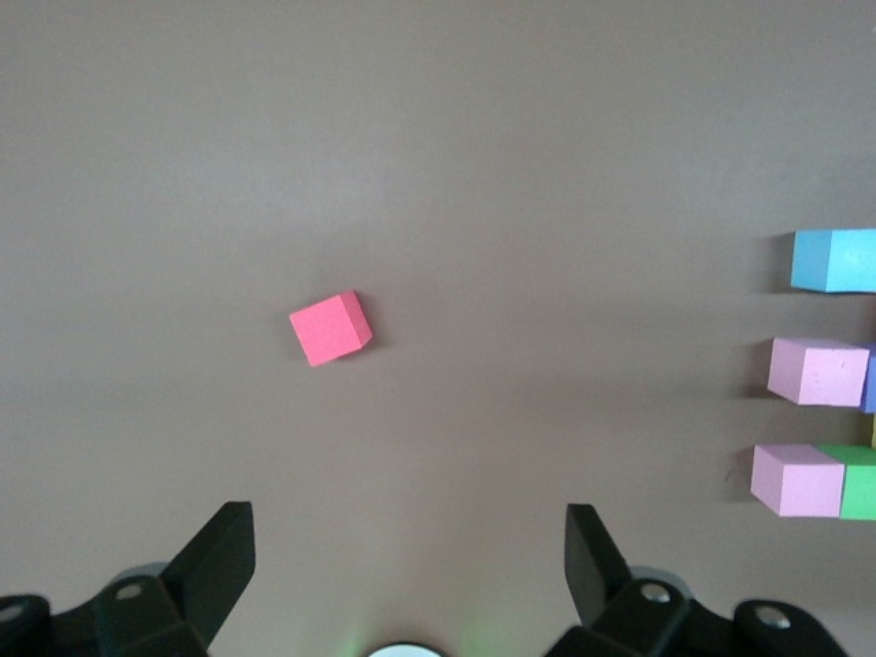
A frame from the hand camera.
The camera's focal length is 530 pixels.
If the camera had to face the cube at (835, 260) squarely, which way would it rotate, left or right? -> right
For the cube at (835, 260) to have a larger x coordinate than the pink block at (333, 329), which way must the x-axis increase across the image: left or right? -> right
